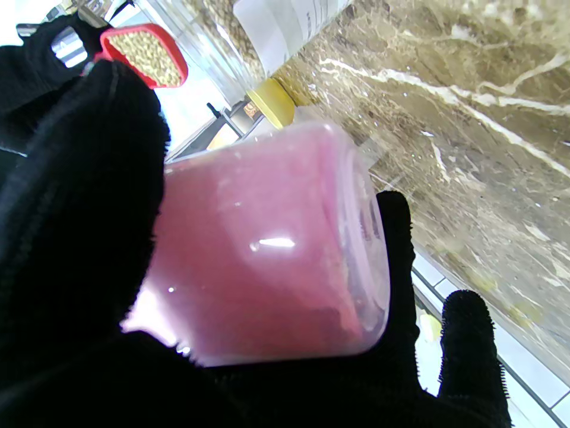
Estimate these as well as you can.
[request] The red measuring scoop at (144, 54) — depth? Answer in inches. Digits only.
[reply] 6.2
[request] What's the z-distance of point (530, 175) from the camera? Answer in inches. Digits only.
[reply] 6.3
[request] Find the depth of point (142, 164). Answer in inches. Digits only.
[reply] 2.7
